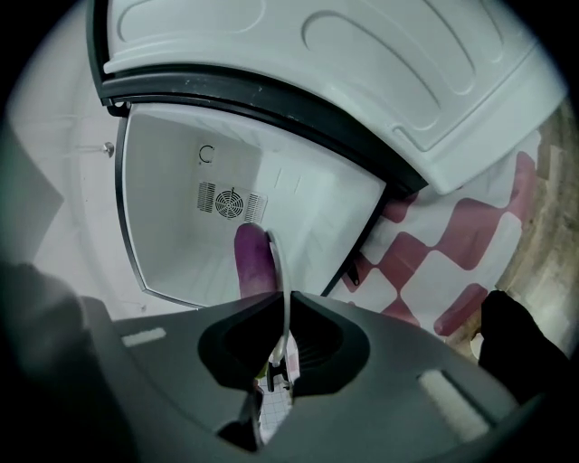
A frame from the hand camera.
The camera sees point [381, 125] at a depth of 0.067 meters.
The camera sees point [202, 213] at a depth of 0.381 meters.
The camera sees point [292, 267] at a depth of 0.480 meters.
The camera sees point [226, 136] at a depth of 0.274 meters.
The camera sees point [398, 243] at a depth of 0.204 meters.
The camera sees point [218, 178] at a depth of 0.343 meters.
